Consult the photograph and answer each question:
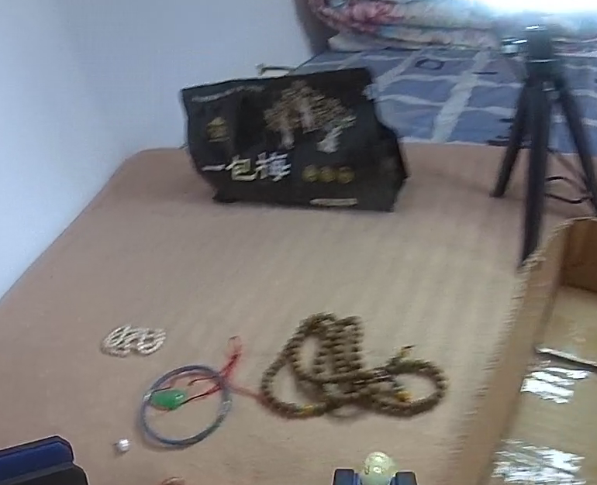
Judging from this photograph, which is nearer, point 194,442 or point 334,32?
point 194,442

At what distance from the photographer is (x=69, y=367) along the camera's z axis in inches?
15.87

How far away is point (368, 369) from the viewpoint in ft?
1.03

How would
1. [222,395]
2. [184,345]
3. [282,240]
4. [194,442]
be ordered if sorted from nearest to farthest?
[194,442] → [222,395] → [184,345] → [282,240]

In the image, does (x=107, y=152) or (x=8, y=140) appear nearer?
(x=8, y=140)

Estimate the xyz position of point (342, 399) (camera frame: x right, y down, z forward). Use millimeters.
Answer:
(28, 101, 294)

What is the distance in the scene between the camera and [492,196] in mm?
464

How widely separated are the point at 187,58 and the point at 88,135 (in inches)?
10.30

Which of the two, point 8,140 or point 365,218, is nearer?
point 365,218

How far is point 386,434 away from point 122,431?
0.20m

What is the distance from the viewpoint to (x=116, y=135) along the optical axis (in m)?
0.73

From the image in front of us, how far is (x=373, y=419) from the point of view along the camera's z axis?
0.28 meters

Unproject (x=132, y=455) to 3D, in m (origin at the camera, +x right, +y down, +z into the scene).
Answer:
(-0.124, 0.145, 0.305)

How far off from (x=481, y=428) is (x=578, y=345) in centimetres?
12.4

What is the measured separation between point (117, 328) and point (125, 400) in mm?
96

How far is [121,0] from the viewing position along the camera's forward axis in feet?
2.24

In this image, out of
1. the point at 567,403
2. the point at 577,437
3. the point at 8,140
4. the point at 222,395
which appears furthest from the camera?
the point at 8,140

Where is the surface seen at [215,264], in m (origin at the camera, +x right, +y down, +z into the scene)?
(-0.083, 0.020, 0.472)

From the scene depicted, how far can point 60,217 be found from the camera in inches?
25.70

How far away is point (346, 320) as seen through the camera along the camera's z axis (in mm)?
342

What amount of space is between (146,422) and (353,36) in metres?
1.06

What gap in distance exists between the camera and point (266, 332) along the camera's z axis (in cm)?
37.2

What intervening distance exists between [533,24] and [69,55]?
2.010ft
